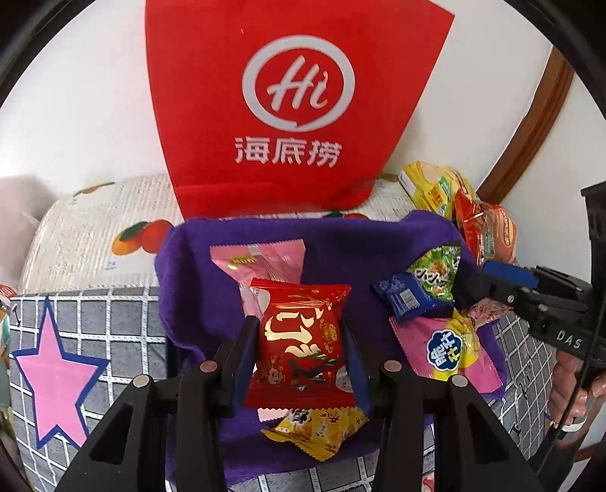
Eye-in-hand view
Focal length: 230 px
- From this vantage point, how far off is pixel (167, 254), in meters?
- 0.179 meters.
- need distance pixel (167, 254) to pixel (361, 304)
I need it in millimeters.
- 187 millimeters.
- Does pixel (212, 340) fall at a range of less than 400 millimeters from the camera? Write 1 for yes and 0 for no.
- 1
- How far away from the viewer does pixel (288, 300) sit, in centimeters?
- 11.3 centimeters.
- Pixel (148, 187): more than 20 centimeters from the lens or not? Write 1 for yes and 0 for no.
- 1
